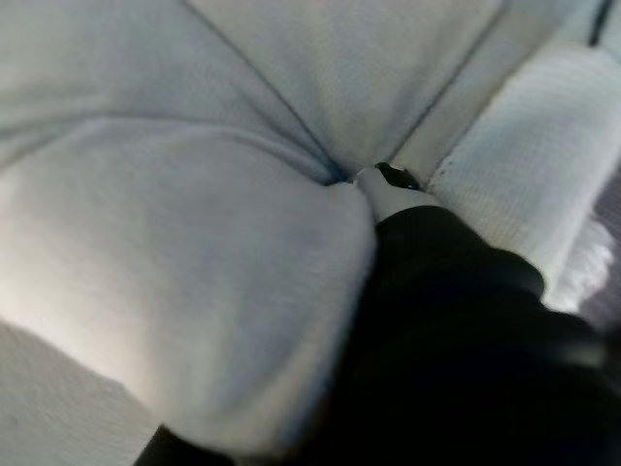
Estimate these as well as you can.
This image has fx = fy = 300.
### How far apart, point to point, are the spot at column 130, row 406 and the spot at column 88, row 379?
[A] 8 centimeters
[B] 14 centimeters
[C] 23 centimeters
[D] 5 centimeters
A

### What is the distance between the camera and the spot at column 88, row 379?
[A] 43 centimeters
[B] 21 centimeters
A

### Estimate how far from the lens the spot at column 130, row 406 is.
[A] 84 centimeters
[B] 47 centimeters
B

